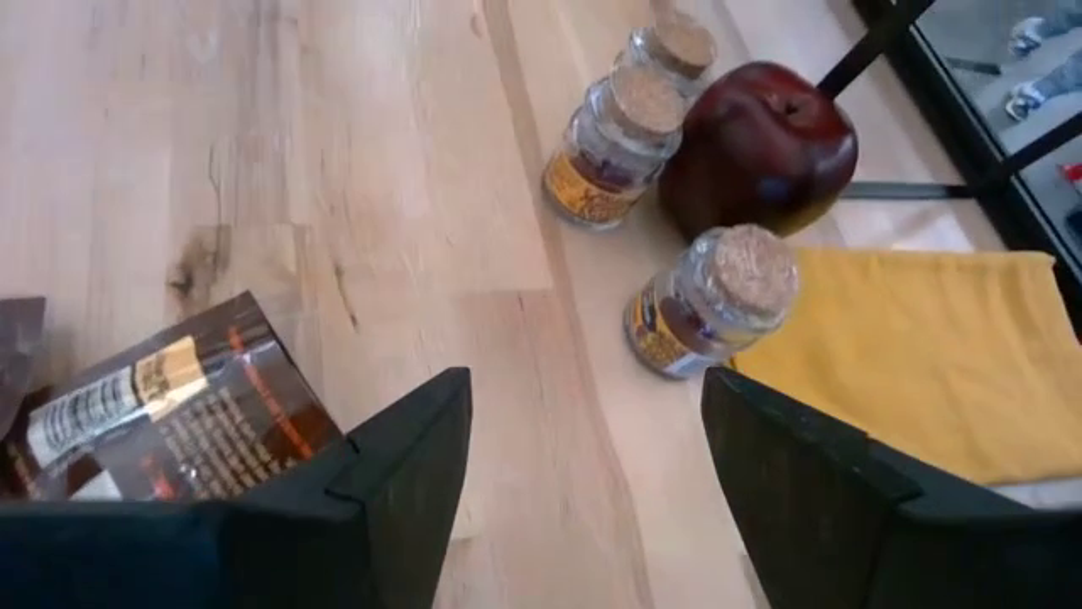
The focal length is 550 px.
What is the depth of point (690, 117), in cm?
21.1
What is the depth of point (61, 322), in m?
0.156
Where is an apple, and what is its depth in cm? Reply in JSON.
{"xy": [761, 168], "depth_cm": 19.6}
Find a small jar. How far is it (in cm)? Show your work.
Position in the image: (712, 305)
Edge pixels: (636, 350), (788, 249)
Apparent size = √((788 - 636)² + (350 - 249)²) = 182 px
Actual size ≈ 6.4 cm
Distance from the camera = focal length · actual size / apparent size = 550 · 6.4 / 182 = 19.3 cm
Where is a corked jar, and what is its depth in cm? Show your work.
Position in the image: (670, 44)
Edge pixels: (635, 30), (706, 70)
Apparent size = √((706 - 635)² + (70 - 30)²) = 81 px
Actual size ≈ 3.3 cm
Distance from the camera = focal length · actual size / apparent size = 550 · 3.3 / 81 = 22.4 cm
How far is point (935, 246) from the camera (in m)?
0.316
